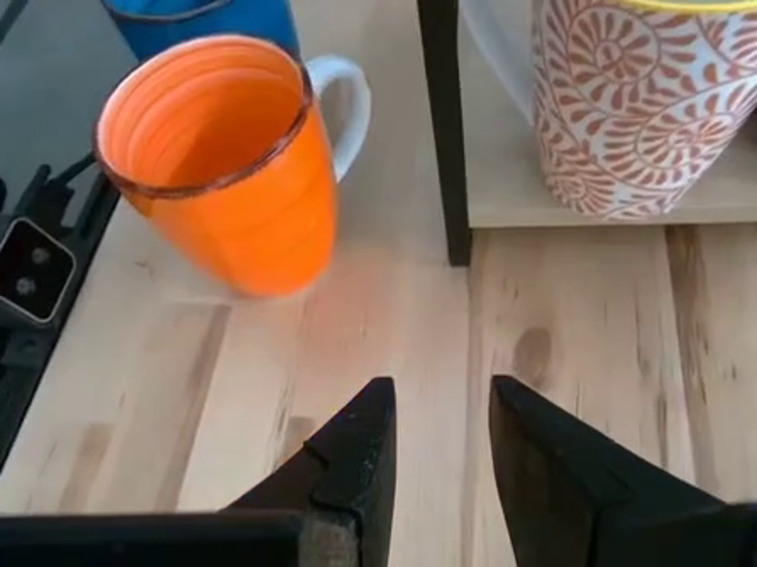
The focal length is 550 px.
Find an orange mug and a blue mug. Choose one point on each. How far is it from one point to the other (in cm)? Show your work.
Orange mug: at (224, 112), depth ≈ 25.7 cm
Blue mug: at (156, 26), depth ≈ 25.3 cm
Difference in the image plane ≈ 5.0 cm
Depth difference = 25.7 - 25.3 = 0.4 cm
Straight-line distance = √(difference in the image plane² + depth difference²) = √(5.0² + 0.4²) = 5.0 cm
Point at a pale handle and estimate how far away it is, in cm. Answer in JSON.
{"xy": [329, 68], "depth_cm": 24.5}
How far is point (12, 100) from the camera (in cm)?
170.7
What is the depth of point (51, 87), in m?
1.683
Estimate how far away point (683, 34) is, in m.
0.150
